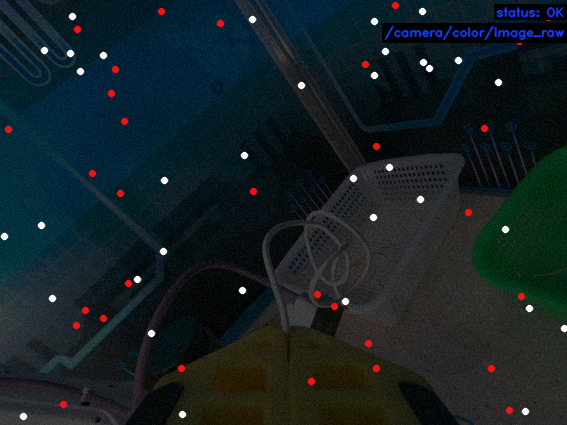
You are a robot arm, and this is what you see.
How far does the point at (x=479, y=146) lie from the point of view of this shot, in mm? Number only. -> 615
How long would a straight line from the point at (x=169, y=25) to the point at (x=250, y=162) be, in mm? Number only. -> 318
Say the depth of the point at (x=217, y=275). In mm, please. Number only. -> 802
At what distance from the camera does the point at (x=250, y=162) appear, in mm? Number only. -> 801
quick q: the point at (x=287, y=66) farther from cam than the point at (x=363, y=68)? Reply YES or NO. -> YES
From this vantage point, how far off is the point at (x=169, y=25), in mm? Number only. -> 679
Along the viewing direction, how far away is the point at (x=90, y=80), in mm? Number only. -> 631
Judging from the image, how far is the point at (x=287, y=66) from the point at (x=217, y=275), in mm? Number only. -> 509
